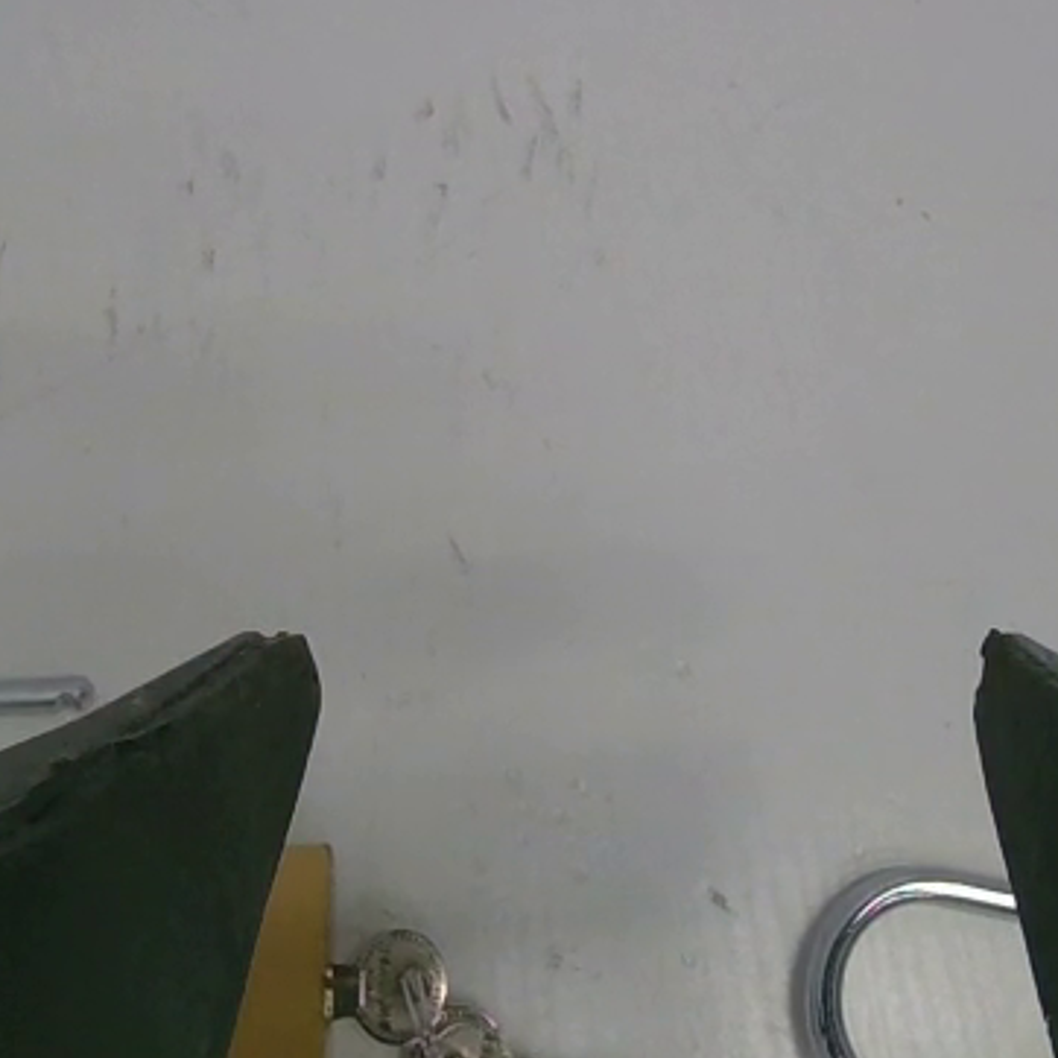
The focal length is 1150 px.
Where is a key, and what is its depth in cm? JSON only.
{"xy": [390, 989], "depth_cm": 21.0}
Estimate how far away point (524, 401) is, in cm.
26.8
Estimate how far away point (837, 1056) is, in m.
0.222
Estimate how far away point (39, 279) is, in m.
0.259
